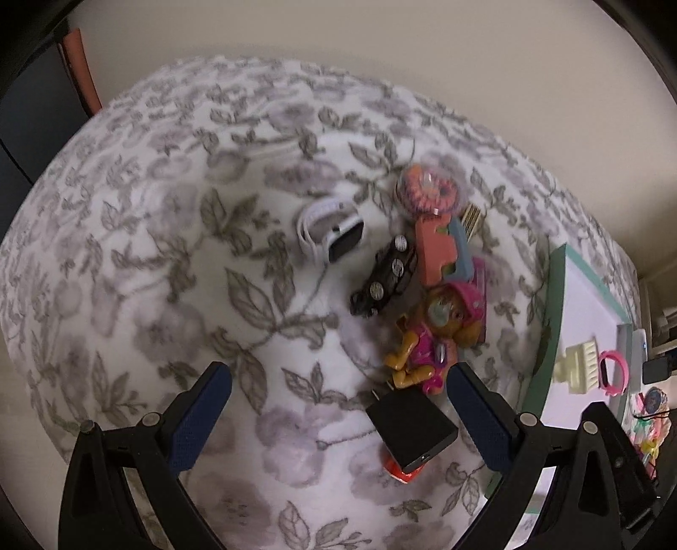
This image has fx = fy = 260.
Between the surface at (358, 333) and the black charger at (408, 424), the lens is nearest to the black charger at (408, 424).
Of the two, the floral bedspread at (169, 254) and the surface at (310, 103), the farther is the surface at (310, 103).
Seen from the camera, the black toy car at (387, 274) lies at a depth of 179 mm.
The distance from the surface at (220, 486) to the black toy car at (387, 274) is 205 mm.
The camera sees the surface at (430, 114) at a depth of 309 mm.
